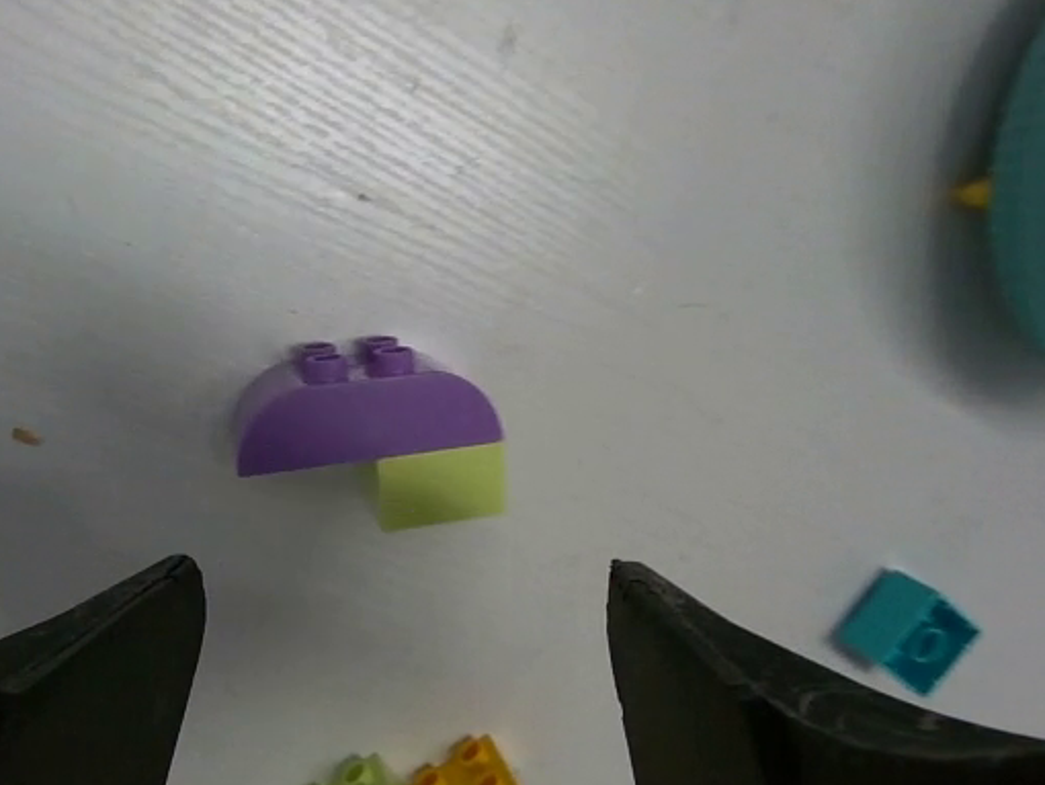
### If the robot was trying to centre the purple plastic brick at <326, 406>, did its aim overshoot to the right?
yes

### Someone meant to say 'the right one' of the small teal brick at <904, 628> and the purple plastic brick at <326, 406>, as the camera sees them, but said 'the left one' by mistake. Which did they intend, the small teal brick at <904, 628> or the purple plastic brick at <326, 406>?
the small teal brick

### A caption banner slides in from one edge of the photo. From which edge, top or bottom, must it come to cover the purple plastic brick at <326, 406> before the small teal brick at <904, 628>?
top

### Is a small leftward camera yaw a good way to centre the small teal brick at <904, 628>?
no

